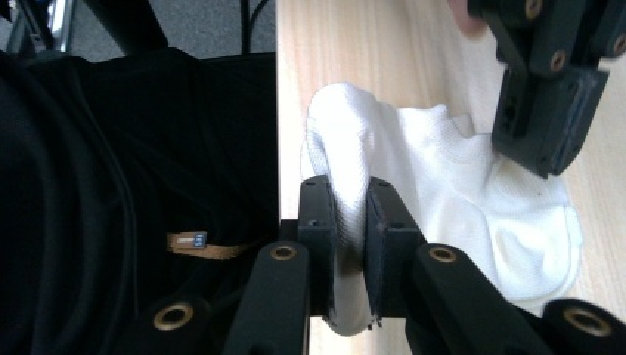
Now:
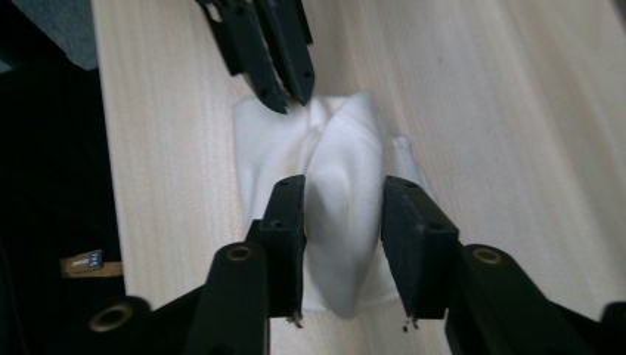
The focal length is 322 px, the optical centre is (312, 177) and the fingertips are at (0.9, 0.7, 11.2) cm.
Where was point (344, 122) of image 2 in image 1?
[580, 168]
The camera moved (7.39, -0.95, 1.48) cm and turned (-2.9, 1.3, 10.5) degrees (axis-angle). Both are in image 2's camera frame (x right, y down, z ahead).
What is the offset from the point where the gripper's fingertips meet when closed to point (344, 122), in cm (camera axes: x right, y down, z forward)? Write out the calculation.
Same point in image 1: (580, 168)
Lens distortion: small
Corrected for the turn = (580, 168) rotated by (2.9, -1.3, -10.5) degrees = (562, 105)
Shift in x = 562 − 344 = 218 px
Pixels from centre = 562 − 312 = 250 px
Depth = (focal length × move right − pixels from centre × move ahead) ÷ shift = (322 × 7.39 − 250 × 1.48) ÷ 218 = (2379.58 − 370) ÷ 218 = 2009.58 ÷ 218 = 9.2 cm
Right of the camera = (x − centre x) × depth ÷ focal length = (344 − 312) × 9.2 ÷ 322 = 0.9 cm
Down from the camera = (y − centre y) × depth ÷ focal length = (122 − 177) × 9.2 ÷ 322 = -1.6 cm
Offset = (right, down, depth) − fingertips = (0.9, -1.6, 9.2) − (0.9, 0.7, 11.2) = (0.0, -2.3, -2.0) cm
Is that point where the fingertips would close? no
